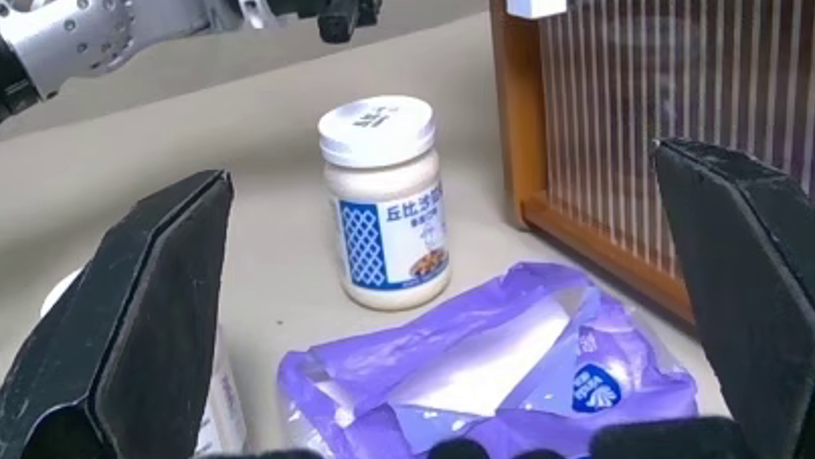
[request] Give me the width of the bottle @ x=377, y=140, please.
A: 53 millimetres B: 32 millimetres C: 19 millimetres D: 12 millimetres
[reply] A
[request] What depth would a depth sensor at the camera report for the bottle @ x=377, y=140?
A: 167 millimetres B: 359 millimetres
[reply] B
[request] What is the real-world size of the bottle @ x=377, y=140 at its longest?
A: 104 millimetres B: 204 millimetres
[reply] A
